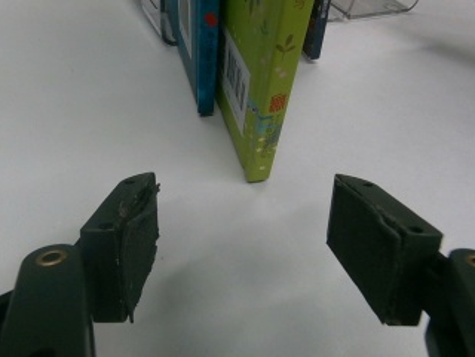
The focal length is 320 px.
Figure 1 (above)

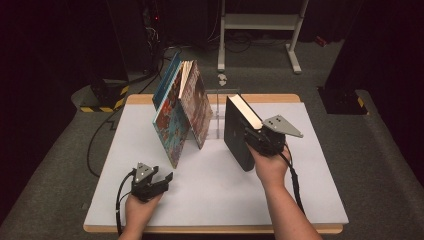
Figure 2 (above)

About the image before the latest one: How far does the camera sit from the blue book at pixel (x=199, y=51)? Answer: 19.6 centimetres
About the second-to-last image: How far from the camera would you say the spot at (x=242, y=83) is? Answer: 17.8 centimetres
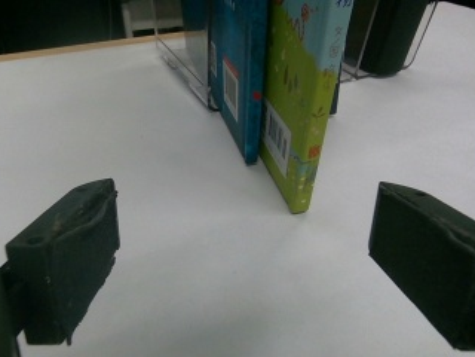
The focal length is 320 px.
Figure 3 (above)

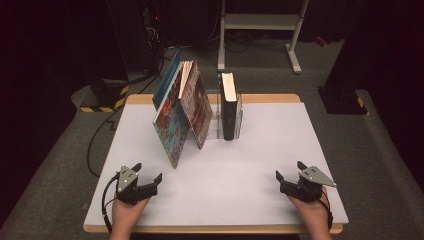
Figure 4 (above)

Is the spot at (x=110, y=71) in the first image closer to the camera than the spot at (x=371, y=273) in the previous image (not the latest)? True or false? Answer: false
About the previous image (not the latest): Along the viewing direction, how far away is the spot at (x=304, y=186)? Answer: 23.0 centimetres
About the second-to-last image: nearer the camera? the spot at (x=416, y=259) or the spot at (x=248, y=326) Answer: the spot at (x=416, y=259)
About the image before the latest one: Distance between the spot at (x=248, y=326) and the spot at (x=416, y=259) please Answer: 11.2 centimetres
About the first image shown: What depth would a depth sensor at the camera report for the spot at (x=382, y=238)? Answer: 8.6 centimetres
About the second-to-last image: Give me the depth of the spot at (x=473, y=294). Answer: 7.1 centimetres
